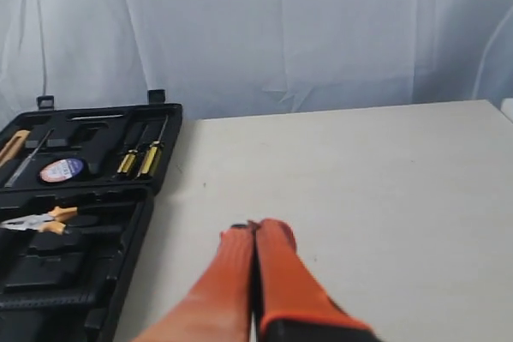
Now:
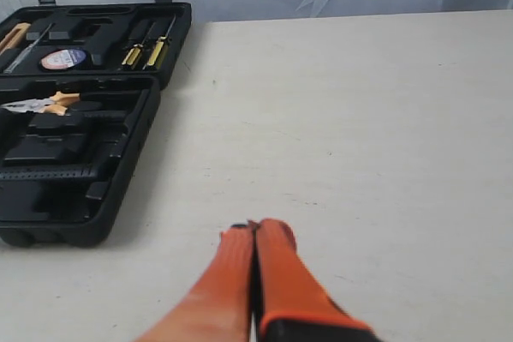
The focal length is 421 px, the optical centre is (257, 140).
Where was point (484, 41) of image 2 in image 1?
[452, 135]
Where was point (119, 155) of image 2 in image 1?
[116, 277]
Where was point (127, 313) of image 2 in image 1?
out of view
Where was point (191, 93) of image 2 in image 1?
[183, 197]
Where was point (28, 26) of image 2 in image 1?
[28, 133]
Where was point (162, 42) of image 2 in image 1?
[155, 147]
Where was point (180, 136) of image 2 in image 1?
[173, 247]
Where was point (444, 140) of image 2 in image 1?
[421, 243]
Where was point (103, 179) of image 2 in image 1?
[100, 305]
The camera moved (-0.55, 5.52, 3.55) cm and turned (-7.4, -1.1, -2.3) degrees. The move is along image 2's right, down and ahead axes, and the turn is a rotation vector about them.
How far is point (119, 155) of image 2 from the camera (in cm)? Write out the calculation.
Same point in image 1: (116, 277)
Lens distortion: small
With the camera's turn undone = (116, 277) rotated by (7.4, 1.1, 2.3) degrees = (125, 213)
Disparity in y = 213 - 155 = 58 px
Pixels from centre = 213 - 140 = 73 px
Depth = (focal length * move down - pixels from centre * move ahead) / disparity = (421 * 5.52 - 73 * 3.55) / 58 = (2323.92 - 259.15) / 58 = 2064.77 / 58 = 35.6 cm
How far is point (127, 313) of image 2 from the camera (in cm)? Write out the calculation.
Same point in image 1: out of view, so can't triangulate
Depth by eye: about 28.4 cm
